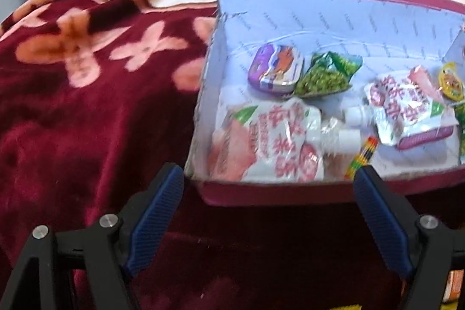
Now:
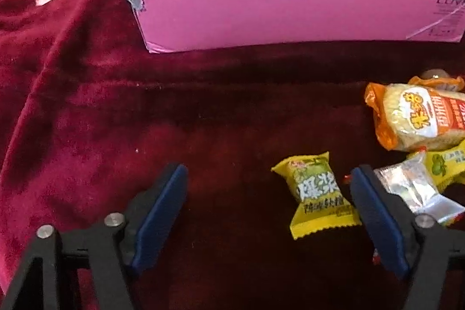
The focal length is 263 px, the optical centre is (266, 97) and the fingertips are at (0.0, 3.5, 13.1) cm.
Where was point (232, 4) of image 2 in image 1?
[296, 196]
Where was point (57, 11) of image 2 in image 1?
[97, 113]
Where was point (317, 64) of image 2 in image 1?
[367, 228]
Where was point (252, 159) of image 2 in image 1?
out of view
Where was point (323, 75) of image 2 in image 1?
[370, 239]
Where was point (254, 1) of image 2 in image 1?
[319, 197]
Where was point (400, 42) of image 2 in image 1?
[448, 188]
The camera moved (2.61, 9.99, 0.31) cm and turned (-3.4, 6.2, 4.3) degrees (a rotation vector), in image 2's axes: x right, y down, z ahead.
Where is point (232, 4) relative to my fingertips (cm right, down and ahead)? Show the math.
Same point in image 1: (296, 196)
Lens distortion: small
Without the rotation = (296, 196) rotated by (3.4, -6.2, -4.3) degrees = (274, 176)
Parallax in y = 176 − 4 = 172 px
Pixels from centre = 176 − 97 = 79 px
Depth = (focal length × move down − pixels from centre × move ahead) / parallax = (263 × 9.99 − 79 × 0.31) / 172 = (2627.37 − 24.49) / 172 = 2602.88 / 172 = 15.1 cm
Right of the camera ≈ -2.1 cm
Down from the camera ≈ -5.7 cm
From the fingertips = (right, down, depth) − fingertips = (-2.1, -5.7, 15.1) − (0.0, 3.5, 13.1) = (-2.1, -9.2, 2.0) cm
Between the fingers? no
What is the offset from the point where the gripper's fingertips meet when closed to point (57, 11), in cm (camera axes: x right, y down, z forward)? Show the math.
Same point in image 1: (97, 113)
Lens distortion: too large to triangulate
Depth by eye ≈ 18.6 cm
Right of the camera ≈ -20.4 cm
Down from the camera ≈ -8.3 cm
From the fingertips = (right, down, depth) − fingertips = (-20.4, -8.3, 18.6) − (0.0, 3.5, 13.1) = (-20.4, -11.8, 5.5) cm
Between the fingers? no
